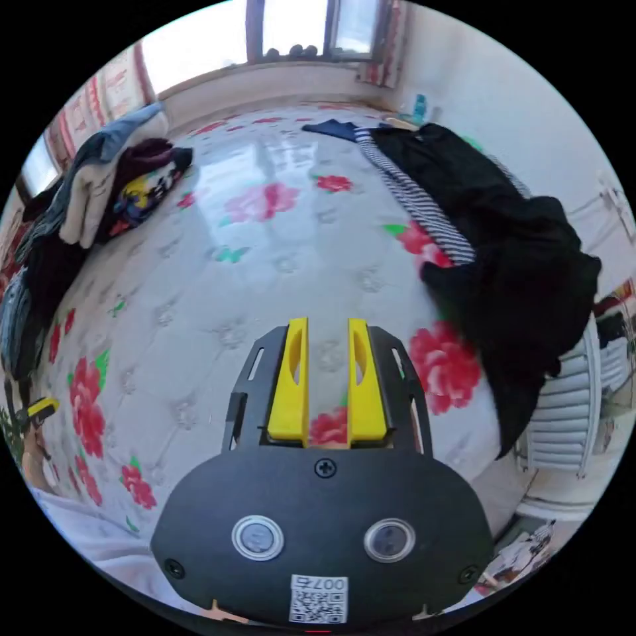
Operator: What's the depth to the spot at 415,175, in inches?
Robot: 13.0 inches
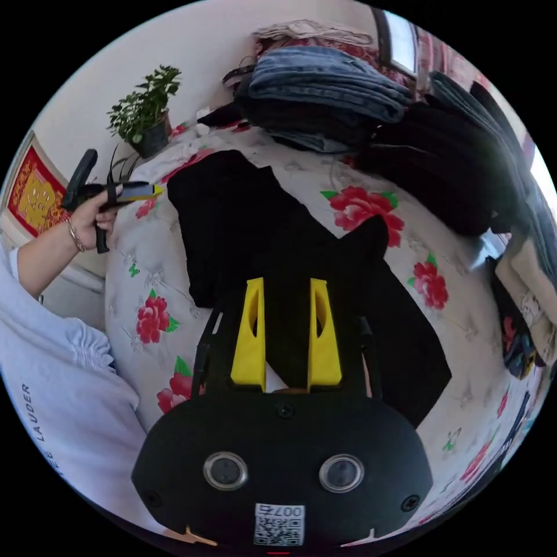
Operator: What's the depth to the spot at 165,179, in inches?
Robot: 16.6 inches
